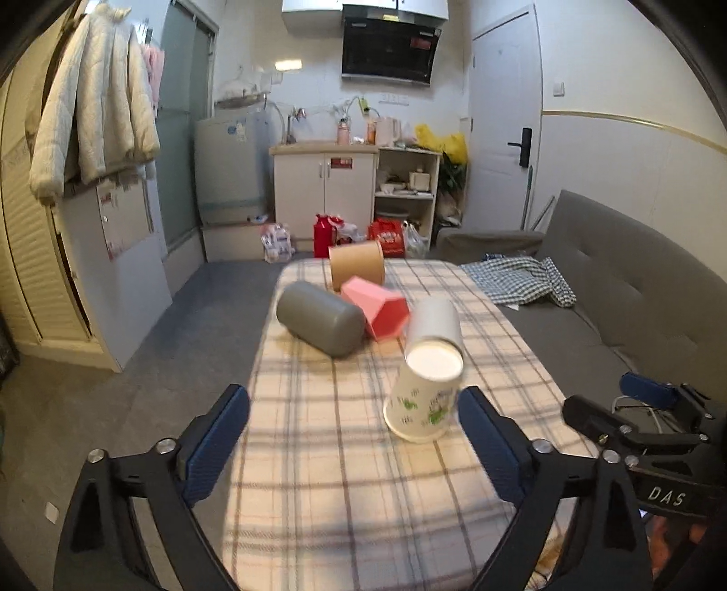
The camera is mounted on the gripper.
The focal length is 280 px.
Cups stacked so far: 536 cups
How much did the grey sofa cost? I can't tell the sofa's price from a photo.
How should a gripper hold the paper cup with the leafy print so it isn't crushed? Gently, with a light grip
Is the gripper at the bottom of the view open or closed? The gripper is open, with its jaws wide apart.
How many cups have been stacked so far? 536 cups
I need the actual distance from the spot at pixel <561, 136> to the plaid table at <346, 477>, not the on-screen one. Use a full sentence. The Euclidean distance from the spot at pixel <561, 136> to the plaid table at <346, 477> measures 1.62 m.
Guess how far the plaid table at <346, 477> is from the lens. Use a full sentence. The plaid table at <346, 477> is at a depth of 0.22 m.
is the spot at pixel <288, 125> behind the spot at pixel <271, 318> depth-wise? yes
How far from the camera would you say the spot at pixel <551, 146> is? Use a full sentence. The range from the camera to the spot at pixel <551, 146> is 1.00 m.
